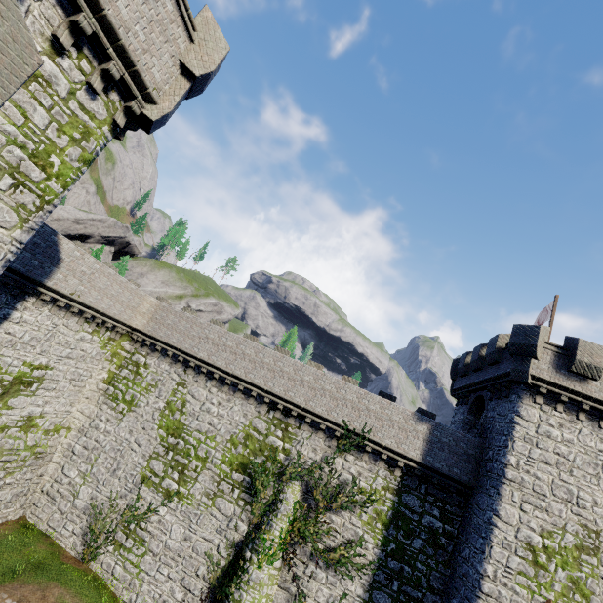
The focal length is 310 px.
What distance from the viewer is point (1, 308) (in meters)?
15.3

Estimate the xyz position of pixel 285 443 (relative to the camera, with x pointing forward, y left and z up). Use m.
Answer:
(19.74, 1.03, -9.04)

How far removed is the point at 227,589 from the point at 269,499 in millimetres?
4637

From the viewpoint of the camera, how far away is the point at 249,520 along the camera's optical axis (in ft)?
60.3

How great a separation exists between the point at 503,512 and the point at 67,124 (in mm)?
22306

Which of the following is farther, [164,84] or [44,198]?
[164,84]

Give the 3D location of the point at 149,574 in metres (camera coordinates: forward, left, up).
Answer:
(17.94, 8.79, -15.81)

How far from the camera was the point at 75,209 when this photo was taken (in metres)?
53.2

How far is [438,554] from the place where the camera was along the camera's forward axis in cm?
1684

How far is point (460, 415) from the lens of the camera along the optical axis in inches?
933

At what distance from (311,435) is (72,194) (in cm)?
7724

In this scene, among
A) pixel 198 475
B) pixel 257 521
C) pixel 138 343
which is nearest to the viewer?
pixel 257 521

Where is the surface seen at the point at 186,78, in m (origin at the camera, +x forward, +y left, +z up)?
(9.87, 3.60, 6.97)

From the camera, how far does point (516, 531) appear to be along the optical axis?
14.5m

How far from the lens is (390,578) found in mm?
16690

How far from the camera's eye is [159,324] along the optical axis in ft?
76.3

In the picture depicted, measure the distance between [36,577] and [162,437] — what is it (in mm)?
8174

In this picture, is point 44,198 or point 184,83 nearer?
point 44,198

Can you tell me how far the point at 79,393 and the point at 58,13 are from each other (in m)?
21.7

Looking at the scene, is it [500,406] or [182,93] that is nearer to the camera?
[182,93]

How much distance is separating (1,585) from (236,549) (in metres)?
10.9

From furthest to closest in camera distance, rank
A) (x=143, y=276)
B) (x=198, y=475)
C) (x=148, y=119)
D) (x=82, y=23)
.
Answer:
(x=143, y=276)
(x=198, y=475)
(x=148, y=119)
(x=82, y=23)

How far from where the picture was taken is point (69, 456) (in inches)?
822
